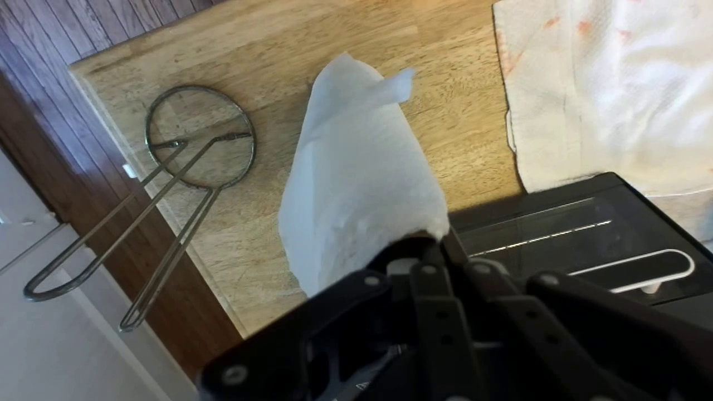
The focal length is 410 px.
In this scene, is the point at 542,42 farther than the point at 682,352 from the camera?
Yes

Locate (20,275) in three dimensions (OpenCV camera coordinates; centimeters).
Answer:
(-110.7, 23.5, 133.6)

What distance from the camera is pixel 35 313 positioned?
4.427 ft

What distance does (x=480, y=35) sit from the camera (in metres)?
0.429

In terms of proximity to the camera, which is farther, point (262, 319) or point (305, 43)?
point (262, 319)

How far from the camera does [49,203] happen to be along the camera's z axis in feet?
4.972

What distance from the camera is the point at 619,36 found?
1.407 ft

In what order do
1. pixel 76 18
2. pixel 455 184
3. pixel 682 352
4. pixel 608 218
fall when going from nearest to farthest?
pixel 682 352
pixel 608 218
pixel 455 184
pixel 76 18

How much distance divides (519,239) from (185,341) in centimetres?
181.9

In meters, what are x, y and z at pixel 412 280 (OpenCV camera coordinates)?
(0.016, 0.023, 0.122)

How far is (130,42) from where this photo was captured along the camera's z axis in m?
0.431

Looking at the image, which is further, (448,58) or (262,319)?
(262,319)

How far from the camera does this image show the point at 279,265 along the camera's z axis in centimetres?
55.5

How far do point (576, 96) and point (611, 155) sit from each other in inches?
3.58

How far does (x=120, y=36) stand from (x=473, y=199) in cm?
127.0

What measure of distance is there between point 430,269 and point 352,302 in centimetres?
3.0

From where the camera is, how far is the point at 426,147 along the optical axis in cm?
48.3

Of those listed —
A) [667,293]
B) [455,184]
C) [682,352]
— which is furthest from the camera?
[455,184]

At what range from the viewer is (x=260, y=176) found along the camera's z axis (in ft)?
1.632

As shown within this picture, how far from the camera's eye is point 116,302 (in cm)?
168.1

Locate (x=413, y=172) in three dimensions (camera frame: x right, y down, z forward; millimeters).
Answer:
(22, -13, 169)

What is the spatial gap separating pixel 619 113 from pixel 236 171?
1.471ft

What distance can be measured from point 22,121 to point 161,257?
65.1 centimetres
